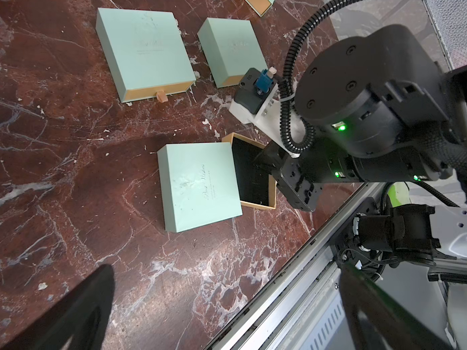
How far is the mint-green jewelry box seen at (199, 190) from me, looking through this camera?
About 0.268 m

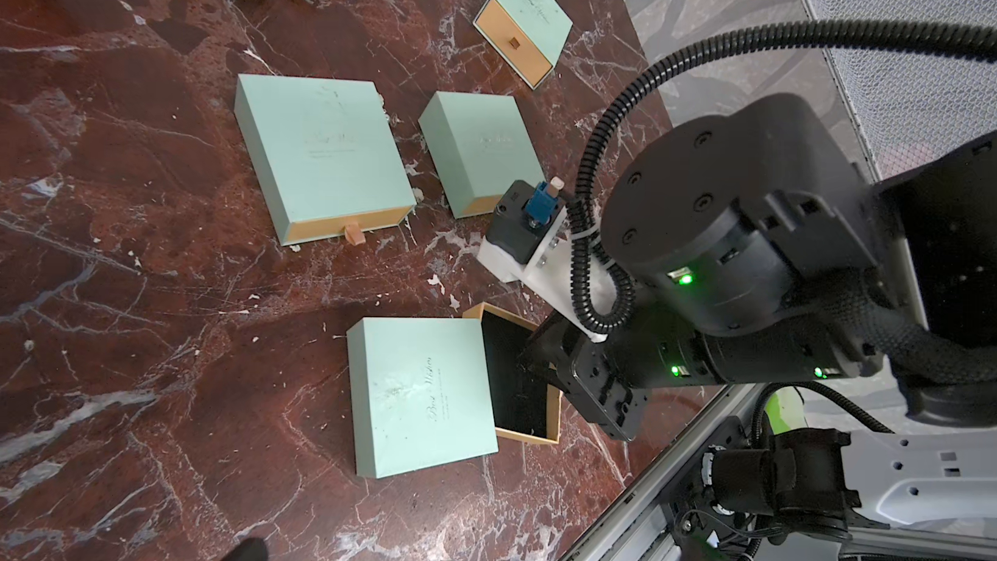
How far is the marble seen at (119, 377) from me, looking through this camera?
About 0.215 m

